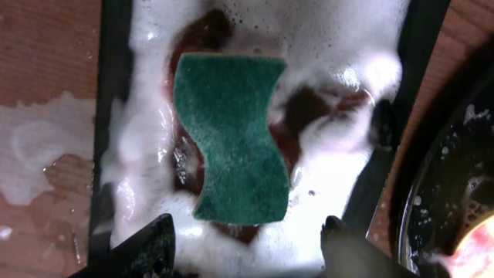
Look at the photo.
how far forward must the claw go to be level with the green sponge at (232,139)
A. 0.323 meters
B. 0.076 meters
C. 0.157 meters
B. 0.076 meters
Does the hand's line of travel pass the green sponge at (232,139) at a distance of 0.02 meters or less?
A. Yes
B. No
A. Yes
